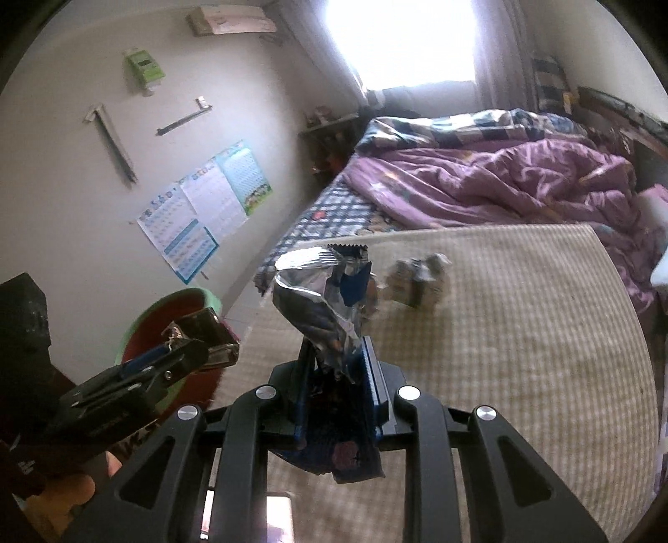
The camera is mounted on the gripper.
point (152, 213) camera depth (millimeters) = 1226
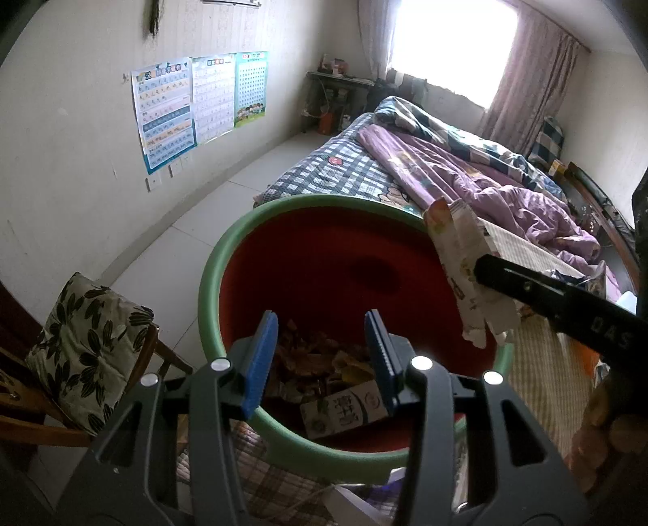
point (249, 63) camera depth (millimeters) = 1306
